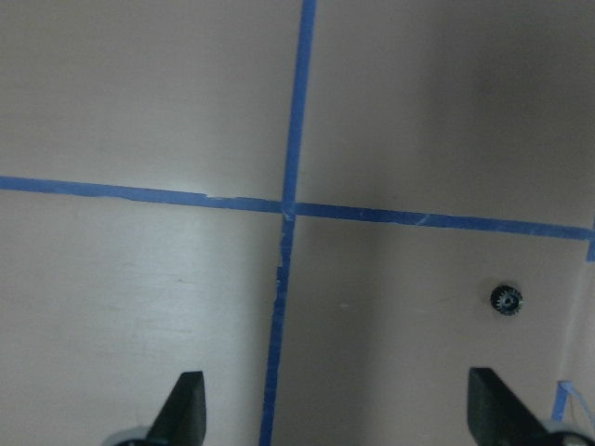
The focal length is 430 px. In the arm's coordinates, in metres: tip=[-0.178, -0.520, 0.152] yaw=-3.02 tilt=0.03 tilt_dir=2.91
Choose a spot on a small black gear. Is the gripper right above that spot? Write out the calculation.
Small black gear: pixel (507, 299)
Going straight down, the gripper lands at: (311, 271)
Error right in the picture ≈ 0.152 m
Error up in the picture ≈ -0.026 m
Picture right, in the arm's axes = (cos(yaw), sin(yaw)) = (cos(-3.02), sin(-3.02)) = (-0.993, -0.121)
Picture up, in the arm's axes = (-sin(yaw), cos(yaw)) = (0.121, -0.993)
Move = error right × picture right + error up × picture up = 0.152 × (-0.993, -0.121) + (-0.026) × (0.121, -0.993) = (-0.154, 0.007) m
Target = tip + move = (-0.178, -0.520) + (-0.154, 0.007) = (-0.332, -0.513) m
Length of the move = √((-0.154)² + 0.007²) = 0.154 m
Lined up (within 0.02 m)? 0.154 ≥ 0.02, so no
